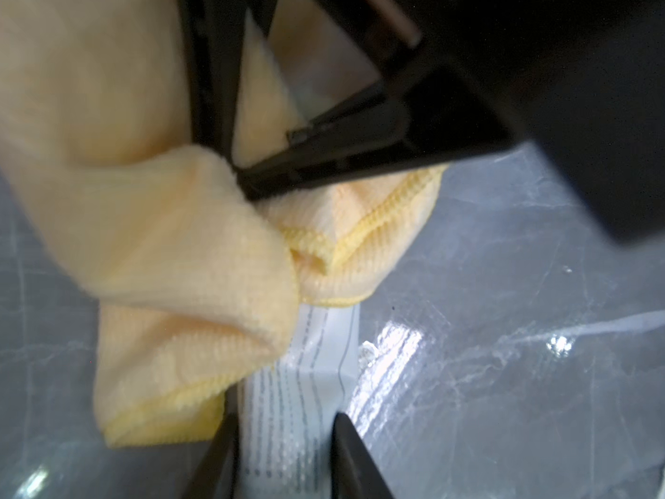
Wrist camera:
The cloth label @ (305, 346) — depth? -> 8.7 centimeters.
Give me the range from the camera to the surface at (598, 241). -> 16.8 centimeters.
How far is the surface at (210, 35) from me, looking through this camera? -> 5.8 centimeters.
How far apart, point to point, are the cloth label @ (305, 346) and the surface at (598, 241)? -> 15.6 centimeters.
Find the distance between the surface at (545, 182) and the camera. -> 16.7 centimeters.
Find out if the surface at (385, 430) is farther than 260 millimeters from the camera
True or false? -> False.
